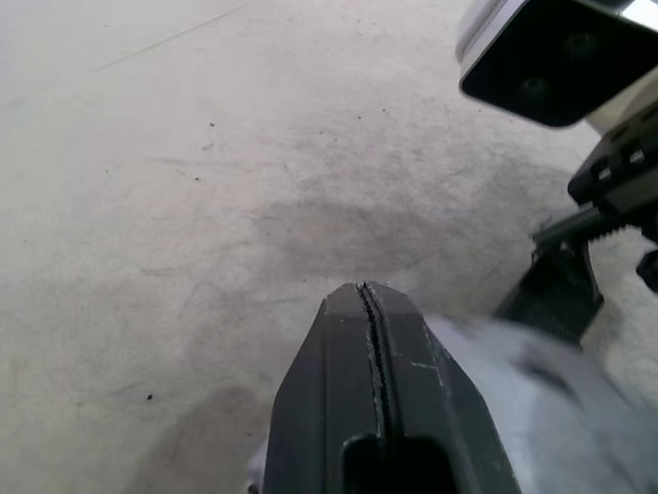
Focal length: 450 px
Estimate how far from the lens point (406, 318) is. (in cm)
~7.7 cm

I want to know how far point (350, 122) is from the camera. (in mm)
~225 mm

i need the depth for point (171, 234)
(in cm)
~15.5 cm

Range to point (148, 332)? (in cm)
~12.7 cm

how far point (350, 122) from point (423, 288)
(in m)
~0.106 m

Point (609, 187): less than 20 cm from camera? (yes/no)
yes

